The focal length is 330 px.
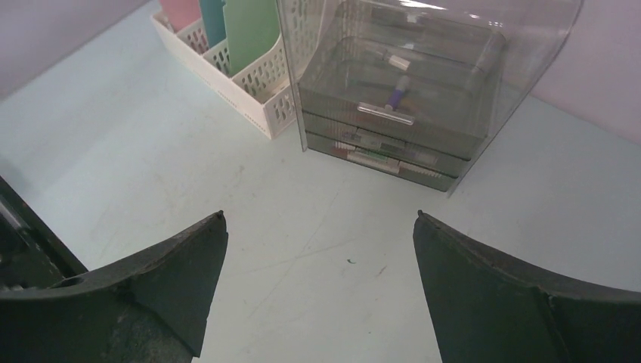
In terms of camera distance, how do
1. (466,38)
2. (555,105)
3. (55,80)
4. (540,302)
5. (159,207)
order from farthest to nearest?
(55,80), (555,105), (159,207), (466,38), (540,302)

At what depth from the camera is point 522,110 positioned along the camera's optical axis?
583 mm

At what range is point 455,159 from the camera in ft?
1.422

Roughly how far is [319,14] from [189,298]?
36.7cm

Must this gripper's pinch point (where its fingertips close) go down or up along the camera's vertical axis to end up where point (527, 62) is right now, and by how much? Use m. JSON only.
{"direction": "up", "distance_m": 0.122}

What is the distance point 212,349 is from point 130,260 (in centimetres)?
40.7

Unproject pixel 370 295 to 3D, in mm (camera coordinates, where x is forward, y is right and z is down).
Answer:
(455, 66, 159)

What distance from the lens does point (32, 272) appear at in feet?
1.594

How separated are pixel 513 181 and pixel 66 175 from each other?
0.754m

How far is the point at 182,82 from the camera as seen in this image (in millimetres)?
645

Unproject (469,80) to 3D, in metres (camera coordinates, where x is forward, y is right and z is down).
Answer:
(0.445, 0.200, -0.139)

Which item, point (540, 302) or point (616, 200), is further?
point (616, 200)

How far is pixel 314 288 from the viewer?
462 millimetres

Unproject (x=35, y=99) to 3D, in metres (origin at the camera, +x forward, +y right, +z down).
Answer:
(0.641, -0.571, -0.163)

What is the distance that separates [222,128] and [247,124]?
4.6cm

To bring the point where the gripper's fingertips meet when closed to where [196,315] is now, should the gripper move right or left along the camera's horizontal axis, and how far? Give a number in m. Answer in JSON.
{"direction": "left", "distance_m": 0.042}

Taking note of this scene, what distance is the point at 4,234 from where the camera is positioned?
1.672 feet

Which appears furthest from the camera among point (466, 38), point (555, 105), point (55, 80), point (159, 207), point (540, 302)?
point (55, 80)

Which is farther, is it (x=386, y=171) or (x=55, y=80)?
(x=55, y=80)

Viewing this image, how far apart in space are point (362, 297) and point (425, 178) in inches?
7.91

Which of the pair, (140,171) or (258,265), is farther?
(140,171)

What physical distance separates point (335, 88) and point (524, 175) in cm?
34.8

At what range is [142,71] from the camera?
0.663 metres

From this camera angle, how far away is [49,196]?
545mm

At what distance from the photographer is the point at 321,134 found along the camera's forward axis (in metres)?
0.506

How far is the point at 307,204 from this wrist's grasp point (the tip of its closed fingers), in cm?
37.1

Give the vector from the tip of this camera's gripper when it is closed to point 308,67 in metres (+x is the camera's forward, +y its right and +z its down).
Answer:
(0.254, -0.017, -0.158)
